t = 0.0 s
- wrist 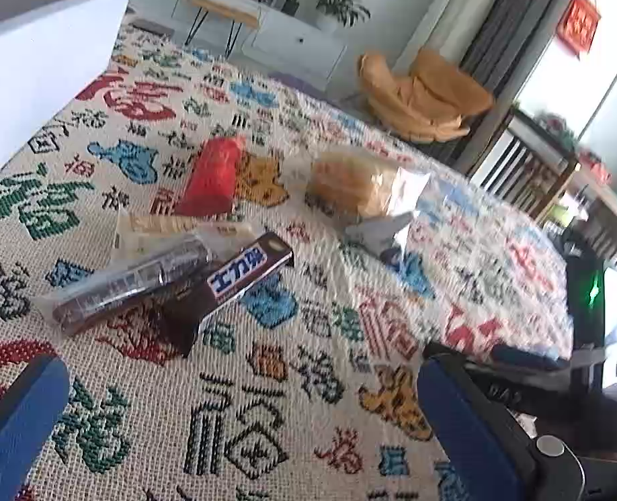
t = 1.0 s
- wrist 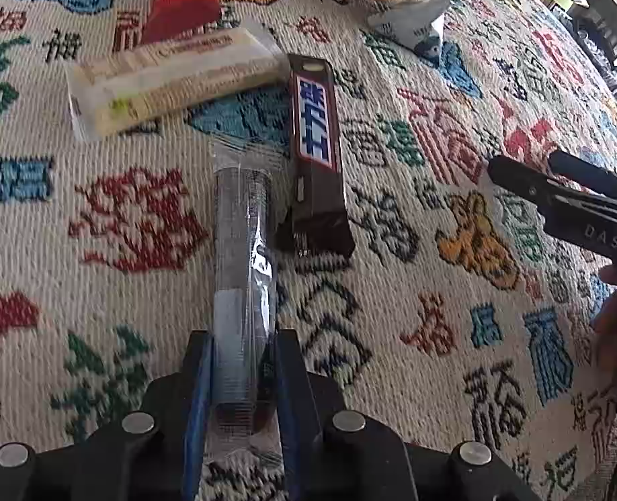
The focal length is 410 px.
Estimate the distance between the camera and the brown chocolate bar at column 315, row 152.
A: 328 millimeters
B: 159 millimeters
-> B
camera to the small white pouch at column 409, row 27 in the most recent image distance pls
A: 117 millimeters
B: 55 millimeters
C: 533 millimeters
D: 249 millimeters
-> D
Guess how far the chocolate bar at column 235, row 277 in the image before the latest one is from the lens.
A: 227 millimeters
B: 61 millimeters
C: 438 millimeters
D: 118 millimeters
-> A
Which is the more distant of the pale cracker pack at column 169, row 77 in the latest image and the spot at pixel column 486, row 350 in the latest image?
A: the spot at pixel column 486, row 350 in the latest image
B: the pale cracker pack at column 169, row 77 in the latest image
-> A
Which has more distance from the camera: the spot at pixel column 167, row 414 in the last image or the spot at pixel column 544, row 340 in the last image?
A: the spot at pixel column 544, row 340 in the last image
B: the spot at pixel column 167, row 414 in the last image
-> A
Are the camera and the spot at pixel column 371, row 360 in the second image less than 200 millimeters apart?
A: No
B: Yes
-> B
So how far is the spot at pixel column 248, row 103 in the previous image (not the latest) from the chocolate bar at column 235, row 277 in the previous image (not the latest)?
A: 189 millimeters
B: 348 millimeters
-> B
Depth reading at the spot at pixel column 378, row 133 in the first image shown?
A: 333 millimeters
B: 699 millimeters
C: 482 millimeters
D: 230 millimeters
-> B
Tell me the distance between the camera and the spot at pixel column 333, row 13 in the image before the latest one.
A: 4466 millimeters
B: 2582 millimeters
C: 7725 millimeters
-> B
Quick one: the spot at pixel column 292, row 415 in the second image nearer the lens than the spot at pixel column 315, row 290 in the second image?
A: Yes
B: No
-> A
